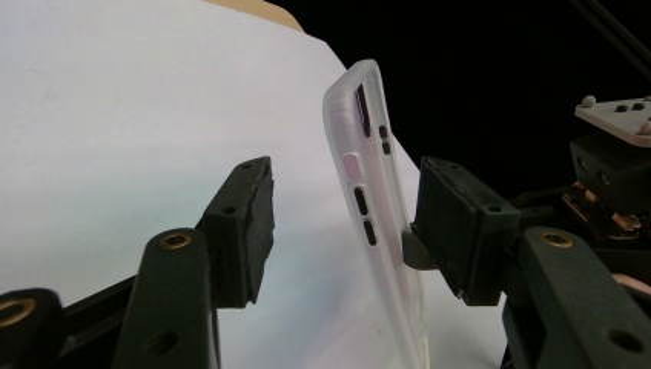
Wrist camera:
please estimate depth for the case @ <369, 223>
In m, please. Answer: 0.119 metres.
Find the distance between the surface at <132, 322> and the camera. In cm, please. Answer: 5.2 centimetres.
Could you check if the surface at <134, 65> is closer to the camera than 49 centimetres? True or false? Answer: True.
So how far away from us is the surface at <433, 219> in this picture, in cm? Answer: 10.0 centimetres.
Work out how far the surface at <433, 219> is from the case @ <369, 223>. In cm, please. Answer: 2.6 centimetres.
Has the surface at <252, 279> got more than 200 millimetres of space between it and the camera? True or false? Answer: False.
